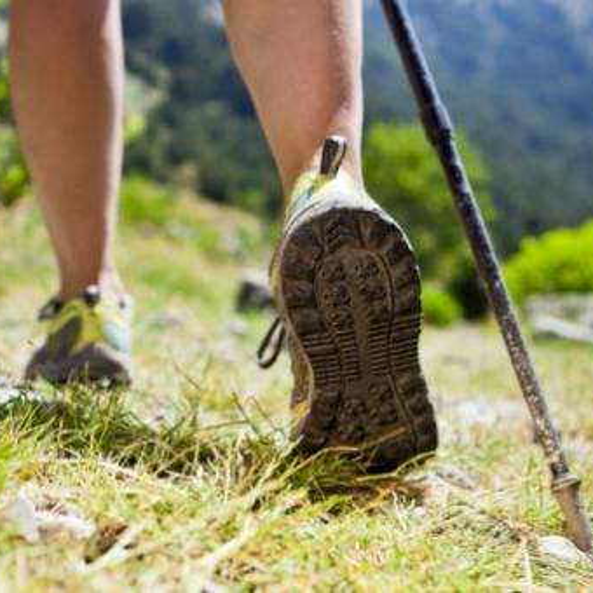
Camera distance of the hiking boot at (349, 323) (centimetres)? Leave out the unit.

89.8

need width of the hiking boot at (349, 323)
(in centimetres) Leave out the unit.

11.9

